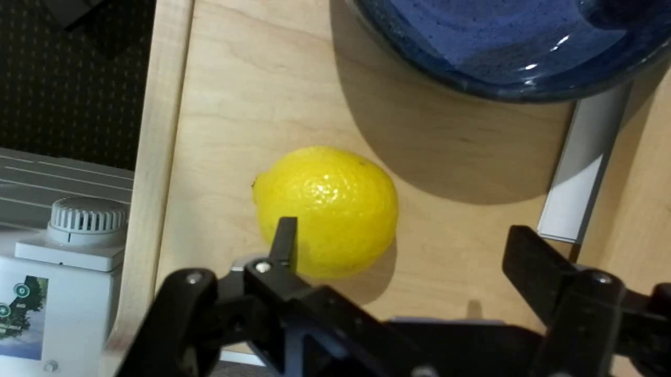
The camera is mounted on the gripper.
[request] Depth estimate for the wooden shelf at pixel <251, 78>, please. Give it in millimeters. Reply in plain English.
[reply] Close to 221 mm.
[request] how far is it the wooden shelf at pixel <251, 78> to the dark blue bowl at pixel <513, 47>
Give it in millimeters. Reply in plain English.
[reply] Around 142 mm, point to point.
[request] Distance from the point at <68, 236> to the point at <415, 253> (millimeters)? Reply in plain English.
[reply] I get 294 mm.
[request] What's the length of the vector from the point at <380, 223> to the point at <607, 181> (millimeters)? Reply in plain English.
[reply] Roughly 137 mm.
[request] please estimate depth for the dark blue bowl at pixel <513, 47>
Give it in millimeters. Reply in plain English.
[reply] 198 mm or so.
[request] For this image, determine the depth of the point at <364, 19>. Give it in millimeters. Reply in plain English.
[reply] 156 mm from the camera.
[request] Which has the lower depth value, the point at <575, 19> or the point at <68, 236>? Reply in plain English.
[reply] The point at <575, 19> is closest.
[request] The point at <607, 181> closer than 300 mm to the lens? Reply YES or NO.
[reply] YES
